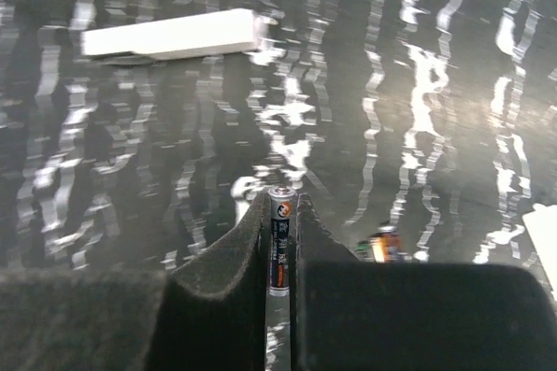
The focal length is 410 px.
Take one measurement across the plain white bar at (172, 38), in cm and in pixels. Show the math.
True span ~ 16.3 cm
Edge pixels: (82, 49), (267, 27)
Span in pixels = sqrt((267 - 82)**2 + (49 - 27)**2) = 186 px
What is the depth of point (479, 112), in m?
0.287
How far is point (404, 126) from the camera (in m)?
0.302
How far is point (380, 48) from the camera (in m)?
0.307
